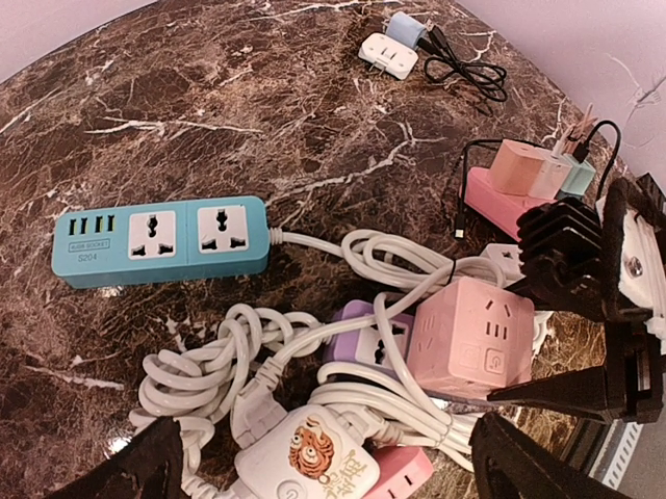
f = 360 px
To get the light blue plug near column 406, row 30 over to the blue power strip near column 200, row 238, would it have to go right or left in the image?
=> left
Horizontal centring check: should the pink socket cube near column 470, row 345 move left or right, with the camera held still?
=> left
If the blue power strip near column 200, row 238 stays put, which way does the white plug near column 387, row 54 go to reach it, right or left?
=> left
Is the white plug near column 387, row 54 supposed to come closer to the camera or go farther from the camera to get to the pink socket cube near column 470, row 345?
=> closer
To get the light blue plug near column 406, row 30 onto the pink socket cube near column 470, row 345, is the required image direction down or up?
=> down
in the picture, is the blue power strip near column 200, row 238 down or up relative to the white plug near column 387, row 54?
=> down
If a person carried the light blue plug near column 406, row 30 to the blue power strip near column 200, row 238, would they be moving it farther from the camera or closer to the camera?
=> closer
